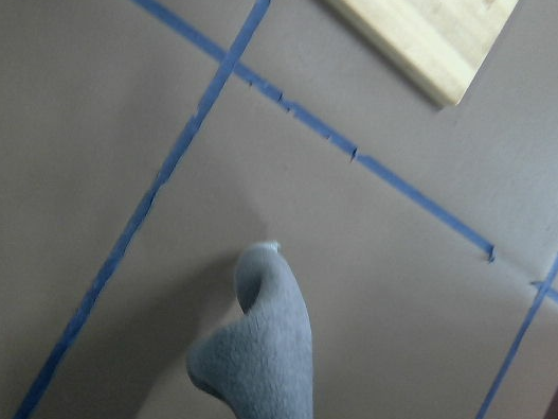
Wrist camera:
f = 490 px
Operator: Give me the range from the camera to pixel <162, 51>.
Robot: about 34.8 cm
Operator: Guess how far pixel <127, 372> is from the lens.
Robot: about 36.4 cm
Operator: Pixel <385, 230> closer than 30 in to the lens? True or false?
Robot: true
